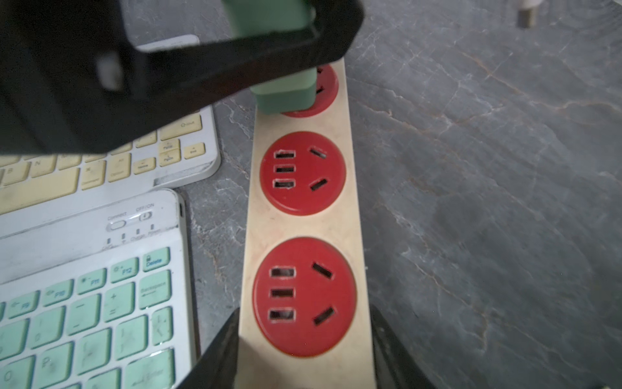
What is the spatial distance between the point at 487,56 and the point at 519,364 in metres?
0.204

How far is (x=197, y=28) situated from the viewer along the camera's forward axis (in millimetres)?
215

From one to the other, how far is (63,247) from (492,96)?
29.6 centimetres

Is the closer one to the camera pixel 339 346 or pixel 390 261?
pixel 339 346

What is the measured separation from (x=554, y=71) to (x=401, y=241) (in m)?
0.188

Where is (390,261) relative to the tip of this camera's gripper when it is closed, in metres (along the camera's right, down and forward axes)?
(0.045, -0.017, 0.021)

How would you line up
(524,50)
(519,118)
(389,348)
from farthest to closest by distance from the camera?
(524,50)
(519,118)
(389,348)

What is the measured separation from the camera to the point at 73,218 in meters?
0.130

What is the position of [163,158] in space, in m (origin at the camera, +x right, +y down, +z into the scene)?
(-0.095, -0.022, 0.147)

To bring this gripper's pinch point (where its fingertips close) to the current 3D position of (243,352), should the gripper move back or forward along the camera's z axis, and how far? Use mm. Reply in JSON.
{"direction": "back", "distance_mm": 22}

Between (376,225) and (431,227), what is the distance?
1.20 inches

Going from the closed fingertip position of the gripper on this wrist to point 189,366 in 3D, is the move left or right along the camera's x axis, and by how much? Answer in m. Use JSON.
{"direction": "left", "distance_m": 0.052}

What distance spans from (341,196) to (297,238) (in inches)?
0.97

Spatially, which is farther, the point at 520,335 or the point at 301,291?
the point at 520,335

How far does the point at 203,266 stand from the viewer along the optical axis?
11.9 cm

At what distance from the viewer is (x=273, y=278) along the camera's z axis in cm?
7.8

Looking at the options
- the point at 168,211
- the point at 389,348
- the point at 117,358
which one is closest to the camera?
the point at 389,348

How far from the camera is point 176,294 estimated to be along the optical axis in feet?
0.363

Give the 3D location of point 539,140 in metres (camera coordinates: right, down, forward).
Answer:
(0.155, -0.033, 0.143)

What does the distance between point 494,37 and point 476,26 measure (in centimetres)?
1.9

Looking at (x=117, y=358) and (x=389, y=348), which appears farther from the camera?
(x=117, y=358)

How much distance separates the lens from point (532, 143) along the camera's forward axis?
143 millimetres

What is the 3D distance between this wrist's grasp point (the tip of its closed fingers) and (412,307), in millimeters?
54

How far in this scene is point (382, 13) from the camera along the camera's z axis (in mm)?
213

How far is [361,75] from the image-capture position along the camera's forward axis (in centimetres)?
17.8

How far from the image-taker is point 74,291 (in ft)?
0.373

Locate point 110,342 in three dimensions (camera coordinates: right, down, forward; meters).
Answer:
(-0.092, 0.066, 0.103)
